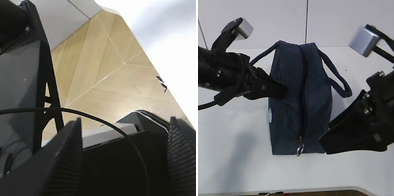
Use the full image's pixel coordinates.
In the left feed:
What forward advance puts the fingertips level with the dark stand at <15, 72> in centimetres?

around 35.2 centimetres

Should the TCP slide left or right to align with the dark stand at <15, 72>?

left

